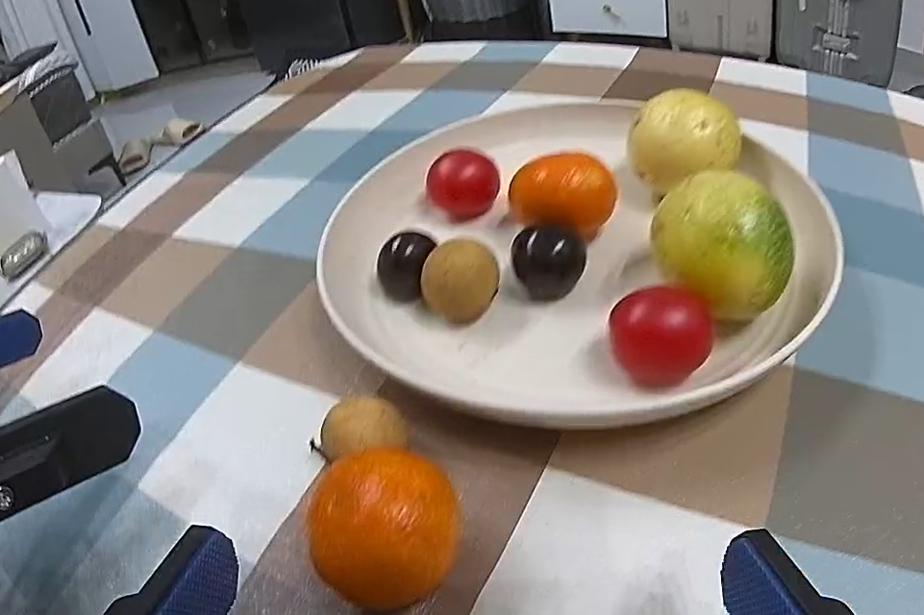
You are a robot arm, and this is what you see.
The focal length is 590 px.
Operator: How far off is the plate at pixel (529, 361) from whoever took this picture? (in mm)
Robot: 204 millimetres
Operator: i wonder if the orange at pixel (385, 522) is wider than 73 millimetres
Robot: No
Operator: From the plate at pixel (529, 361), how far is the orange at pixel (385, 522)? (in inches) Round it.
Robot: 4 inches
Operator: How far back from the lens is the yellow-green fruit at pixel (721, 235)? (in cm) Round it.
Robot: 17 centimetres
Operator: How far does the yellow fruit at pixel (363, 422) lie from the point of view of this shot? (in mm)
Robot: 169 millimetres
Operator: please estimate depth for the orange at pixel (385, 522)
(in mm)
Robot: 134 millimetres
